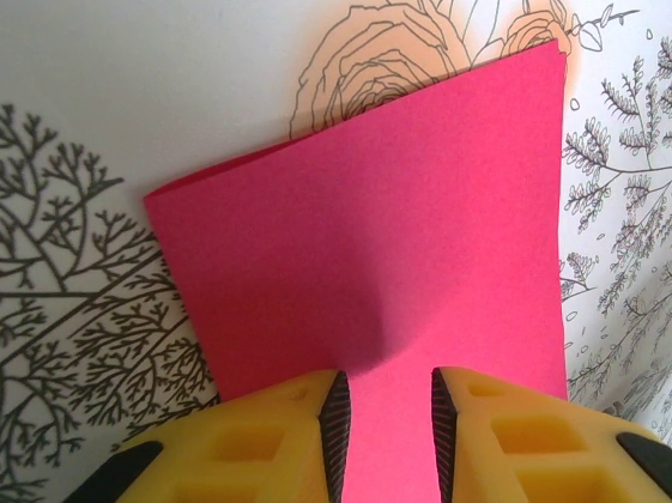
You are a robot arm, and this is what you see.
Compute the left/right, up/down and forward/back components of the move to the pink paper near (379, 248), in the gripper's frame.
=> 0.2 centimetres to the left, 2.8 centimetres up, 0.8 centimetres forward.
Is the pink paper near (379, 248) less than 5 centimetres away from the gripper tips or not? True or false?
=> True.
